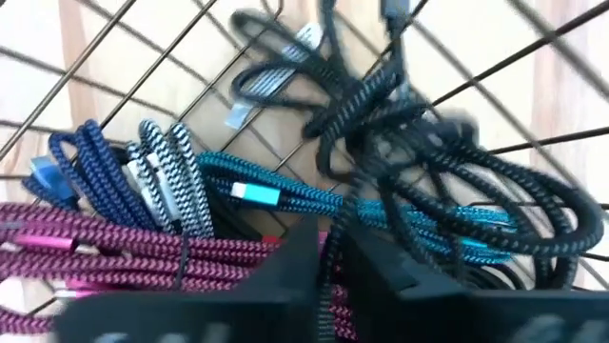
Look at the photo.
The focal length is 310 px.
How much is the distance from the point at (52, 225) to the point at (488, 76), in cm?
20
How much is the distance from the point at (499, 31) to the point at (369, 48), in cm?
7
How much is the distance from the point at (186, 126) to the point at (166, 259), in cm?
8
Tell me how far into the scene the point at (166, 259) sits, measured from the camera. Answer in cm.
11
